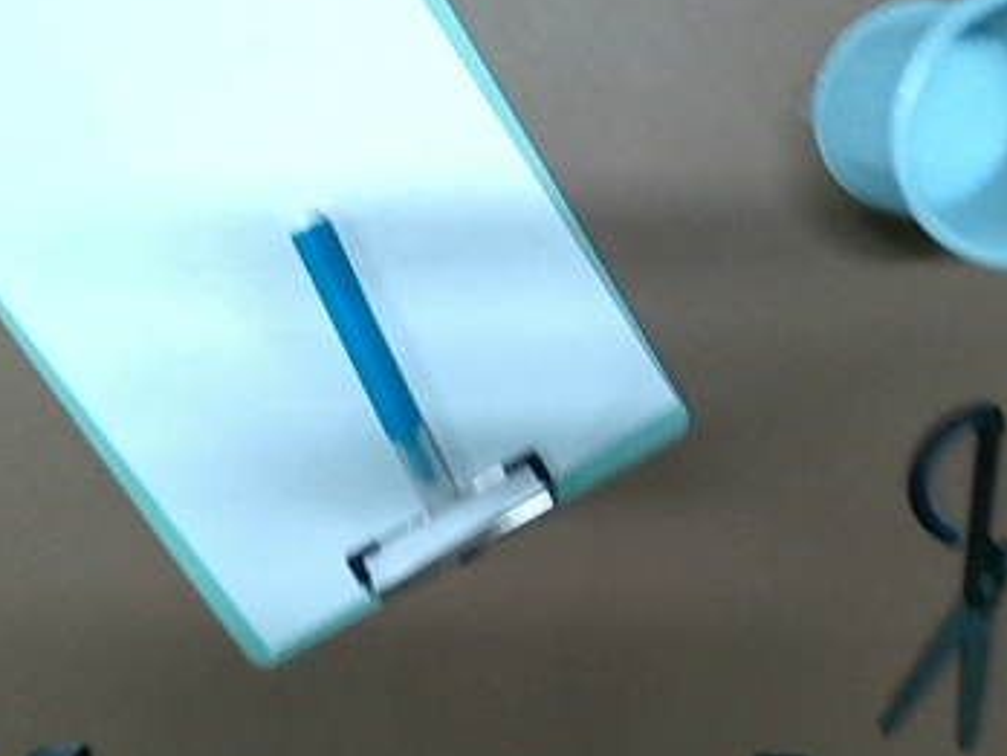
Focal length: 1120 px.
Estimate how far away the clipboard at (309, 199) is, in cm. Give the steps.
Real size ≈ 22.2 cm
Opposite edges: (45, 378), (491, 76)
Apparent size = √((491 − 45)² + (378 − 76)²) = 539 px
Depth = focal length × real size ÷ apparent size = 1120 × 22.2 ÷ 539 = 46.1 cm
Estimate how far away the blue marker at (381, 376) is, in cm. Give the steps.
Real size ≈ 13.1 cm
Opposite edges: (308, 223), (443, 505)
Apparent size = √((443 − 308)² + (505 − 223)²) = 313 px
Depth = focal length × real size ÷ apparent size = 1120 × 13.1 ÷ 313 = 46.9 cm
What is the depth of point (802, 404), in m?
0.473
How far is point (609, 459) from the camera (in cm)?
47.6
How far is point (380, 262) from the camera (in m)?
0.454
